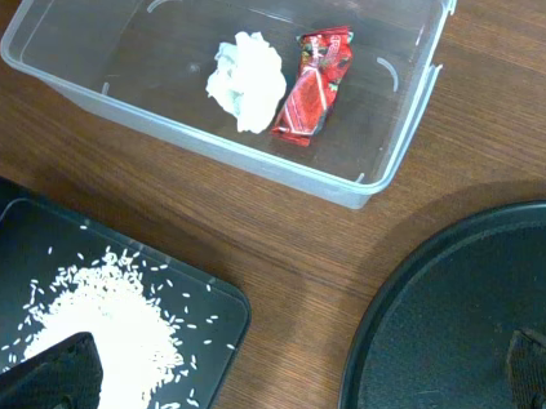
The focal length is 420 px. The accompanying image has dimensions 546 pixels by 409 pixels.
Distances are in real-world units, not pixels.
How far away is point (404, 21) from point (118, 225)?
0.318m

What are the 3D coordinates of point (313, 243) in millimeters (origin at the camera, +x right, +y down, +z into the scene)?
(36, 34, 368)

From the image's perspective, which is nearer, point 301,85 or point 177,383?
point 177,383

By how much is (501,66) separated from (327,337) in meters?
0.308

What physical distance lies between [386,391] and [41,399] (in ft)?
0.991

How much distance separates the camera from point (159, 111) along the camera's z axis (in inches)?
16.49

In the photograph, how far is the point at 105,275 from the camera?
14.83 inches

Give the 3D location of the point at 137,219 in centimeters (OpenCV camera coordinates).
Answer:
(-12.3, 1.4, 39.3)

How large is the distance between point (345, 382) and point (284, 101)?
254 mm

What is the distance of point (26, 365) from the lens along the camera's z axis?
7.9 centimetres

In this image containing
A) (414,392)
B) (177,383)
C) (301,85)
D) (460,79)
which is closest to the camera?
(414,392)

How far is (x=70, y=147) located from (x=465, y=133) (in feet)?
1.241

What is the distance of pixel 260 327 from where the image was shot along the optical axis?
354 millimetres

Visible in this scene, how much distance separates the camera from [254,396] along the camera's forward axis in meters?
0.341

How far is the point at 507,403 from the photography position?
31.2 centimetres

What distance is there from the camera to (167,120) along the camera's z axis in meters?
0.302

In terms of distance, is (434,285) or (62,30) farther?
(62,30)

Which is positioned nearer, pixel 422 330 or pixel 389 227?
pixel 422 330

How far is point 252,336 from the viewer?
0.353 metres

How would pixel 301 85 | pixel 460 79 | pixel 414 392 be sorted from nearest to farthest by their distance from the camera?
pixel 414 392 → pixel 301 85 → pixel 460 79

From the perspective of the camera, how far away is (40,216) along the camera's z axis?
40.0 cm

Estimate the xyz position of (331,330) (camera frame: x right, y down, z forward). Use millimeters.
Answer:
(49, 105, 346)

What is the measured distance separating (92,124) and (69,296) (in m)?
0.166
